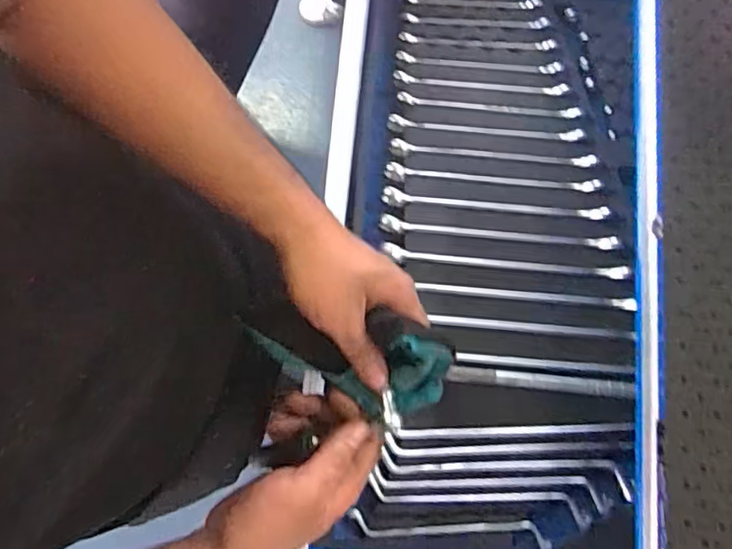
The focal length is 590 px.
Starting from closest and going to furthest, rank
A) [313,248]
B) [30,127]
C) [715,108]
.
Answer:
[313,248] → [715,108] → [30,127]

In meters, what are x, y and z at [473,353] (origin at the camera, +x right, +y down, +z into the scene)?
(0.101, 0.073, 0.553)

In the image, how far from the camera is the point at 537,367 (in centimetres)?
55.2

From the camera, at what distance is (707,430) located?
39.6 centimetres

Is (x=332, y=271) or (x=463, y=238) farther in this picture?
(x=463, y=238)

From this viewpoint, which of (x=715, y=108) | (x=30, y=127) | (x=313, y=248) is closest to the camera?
(x=313, y=248)

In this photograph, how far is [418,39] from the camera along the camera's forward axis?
60.3cm

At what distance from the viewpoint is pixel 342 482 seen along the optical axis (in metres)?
0.396

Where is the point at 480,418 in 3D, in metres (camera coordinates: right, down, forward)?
(0.107, 0.131, 0.552)

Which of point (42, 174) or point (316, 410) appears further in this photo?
point (42, 174)

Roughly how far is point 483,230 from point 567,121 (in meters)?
0.147

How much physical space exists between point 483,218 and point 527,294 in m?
0.085

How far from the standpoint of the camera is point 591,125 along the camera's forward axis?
1.922 feet

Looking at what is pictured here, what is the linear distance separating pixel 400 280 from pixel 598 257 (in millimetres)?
259

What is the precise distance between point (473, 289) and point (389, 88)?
0.226 meters

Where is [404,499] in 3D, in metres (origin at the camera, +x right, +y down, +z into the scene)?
(0.036, 0.200, 0.550)

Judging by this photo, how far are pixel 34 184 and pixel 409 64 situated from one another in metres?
0.386

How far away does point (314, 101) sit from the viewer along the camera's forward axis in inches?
60.66

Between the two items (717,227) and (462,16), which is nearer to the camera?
(717,227)

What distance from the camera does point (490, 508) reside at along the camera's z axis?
549 millimetres

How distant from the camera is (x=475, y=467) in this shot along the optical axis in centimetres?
55.2

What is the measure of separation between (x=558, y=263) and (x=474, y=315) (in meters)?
0.098

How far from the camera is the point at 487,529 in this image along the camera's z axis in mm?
548
